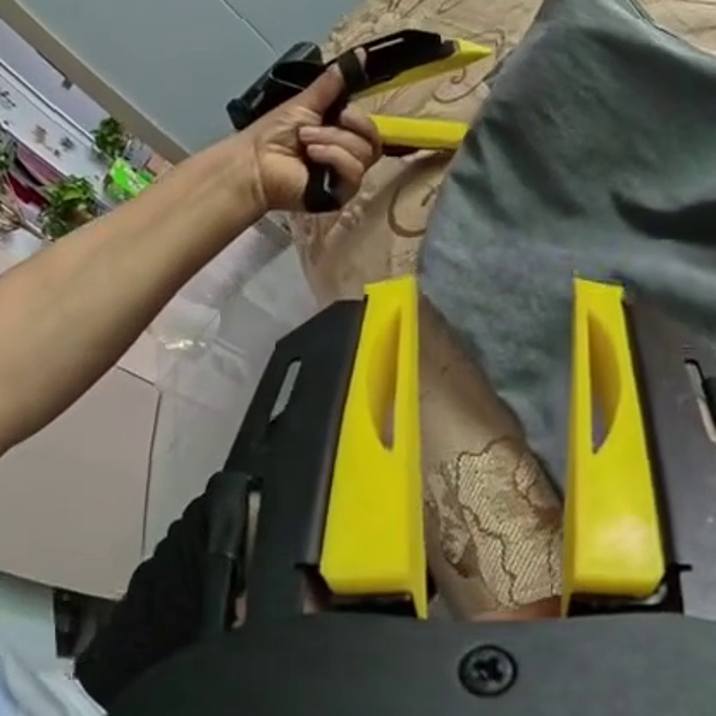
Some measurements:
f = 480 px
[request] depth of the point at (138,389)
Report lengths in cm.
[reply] approx. 222.8 centimetres
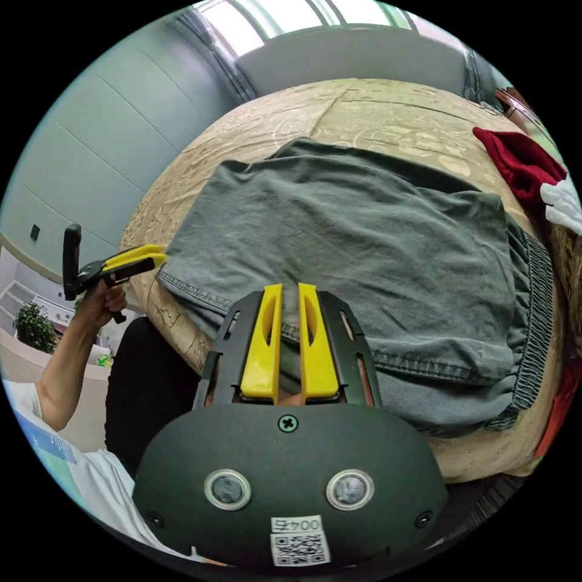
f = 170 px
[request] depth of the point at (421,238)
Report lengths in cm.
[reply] approx. 14.3 centimetres
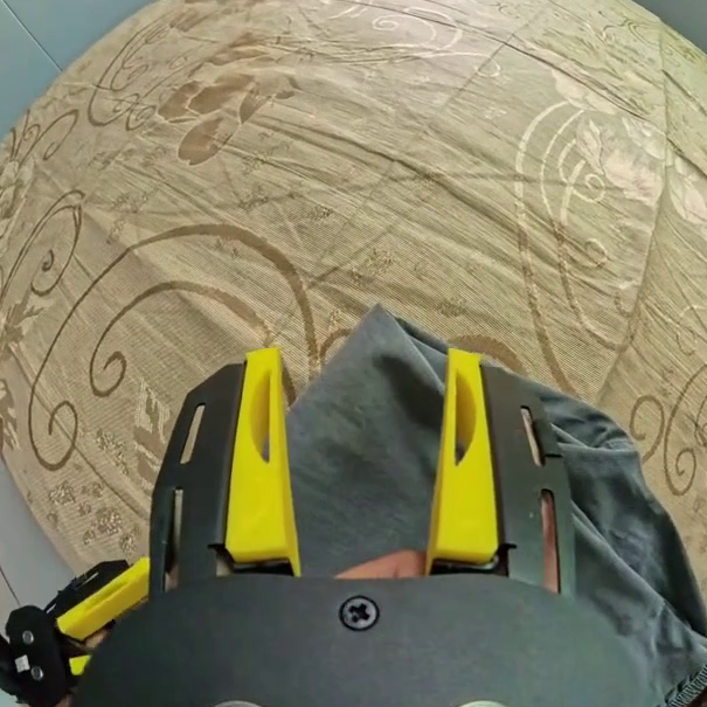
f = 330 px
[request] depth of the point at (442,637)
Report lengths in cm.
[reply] approx. 3.9 centimetres
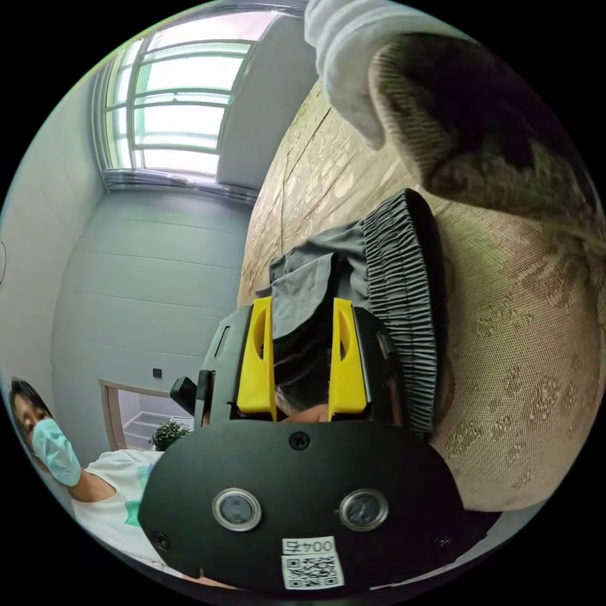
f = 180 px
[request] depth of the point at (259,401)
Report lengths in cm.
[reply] approx. 6.2 centimetres
